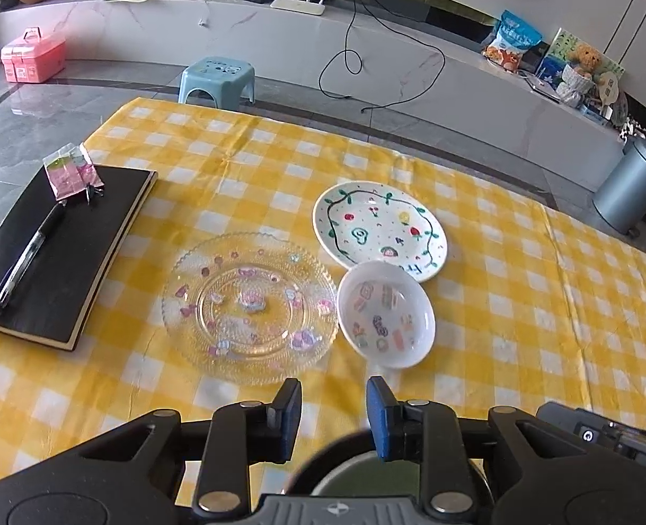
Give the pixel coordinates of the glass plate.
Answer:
(250, 307)

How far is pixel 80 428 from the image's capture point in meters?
0.230

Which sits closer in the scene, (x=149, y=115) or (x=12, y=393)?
(x=12, y=393)

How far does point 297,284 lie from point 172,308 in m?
0.111

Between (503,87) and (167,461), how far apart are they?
160.5cm

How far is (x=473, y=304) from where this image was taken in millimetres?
383

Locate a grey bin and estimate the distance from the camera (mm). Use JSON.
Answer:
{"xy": [634, 183], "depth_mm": 1241}

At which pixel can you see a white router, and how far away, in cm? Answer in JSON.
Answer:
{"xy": [299, 6], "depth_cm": 126.6}

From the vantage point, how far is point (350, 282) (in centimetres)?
33.1

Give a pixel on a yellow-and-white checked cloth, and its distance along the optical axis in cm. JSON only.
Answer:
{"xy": [520, 278], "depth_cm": 42.6}

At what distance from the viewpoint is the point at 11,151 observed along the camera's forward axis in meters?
0.969

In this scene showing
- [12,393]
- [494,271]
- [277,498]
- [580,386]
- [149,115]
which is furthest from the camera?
[149,115]

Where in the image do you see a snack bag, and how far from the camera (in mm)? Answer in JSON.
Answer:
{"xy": [512, 39], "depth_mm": 1311}

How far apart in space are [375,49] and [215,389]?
1379 mm

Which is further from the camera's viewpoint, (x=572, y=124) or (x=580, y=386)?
(x=572, y=124)

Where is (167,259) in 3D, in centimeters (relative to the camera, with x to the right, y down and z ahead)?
(-14.1, -0.5, 34.1)

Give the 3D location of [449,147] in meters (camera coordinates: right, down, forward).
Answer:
(0.473, -0.441, 1.402)

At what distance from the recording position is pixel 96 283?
0.956 ft

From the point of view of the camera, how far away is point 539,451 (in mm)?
76

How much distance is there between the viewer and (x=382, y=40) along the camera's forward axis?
1.270 metres

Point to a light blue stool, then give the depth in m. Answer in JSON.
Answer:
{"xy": [217, 77], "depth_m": 1.105}

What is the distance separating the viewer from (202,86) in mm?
1103

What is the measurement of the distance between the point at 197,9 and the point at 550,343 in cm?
155.3
